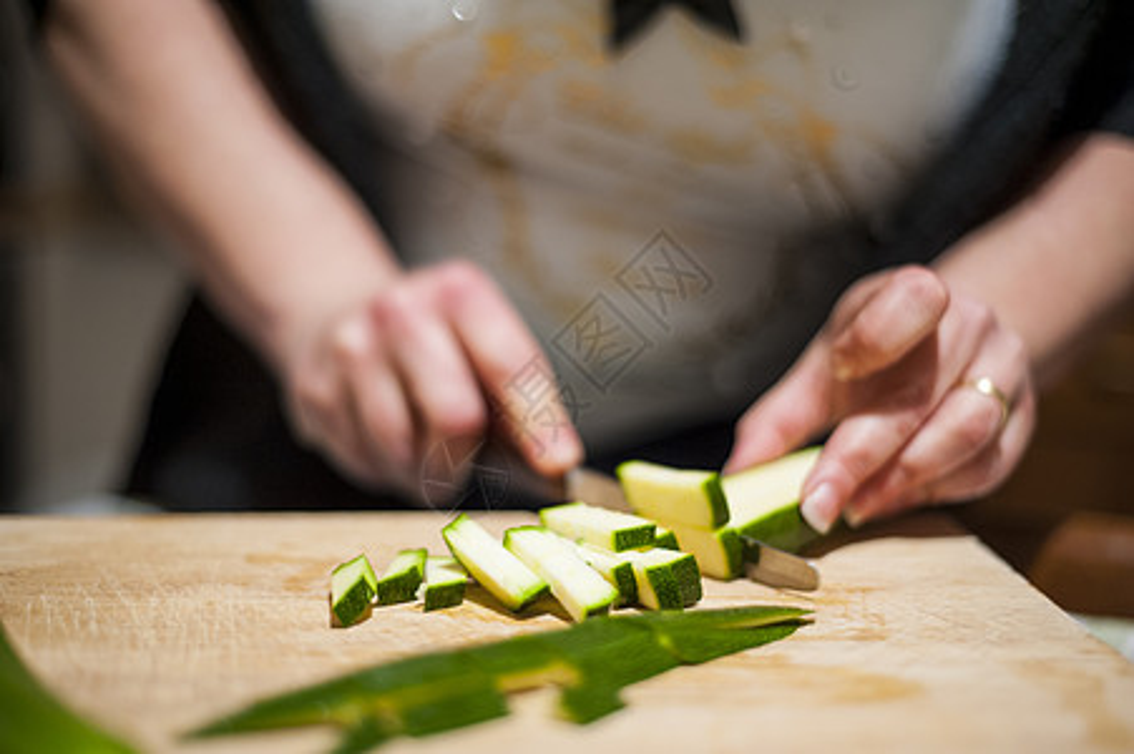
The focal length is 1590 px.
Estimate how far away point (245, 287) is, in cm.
55.7
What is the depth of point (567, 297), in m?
0.58
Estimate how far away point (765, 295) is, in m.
0.58
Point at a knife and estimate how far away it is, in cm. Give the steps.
Pixel: (617, 501)
Edges: (481, 456), (818, 581)
Apparent size = √((818 − 481)² + (581 − 456)²) = 359 px
True size ≈ 11.5 cm
Distance from the camera = focal length × true size ÷ apparent size = 1590 × 11.5 ÷ 359 = 50.9 cm
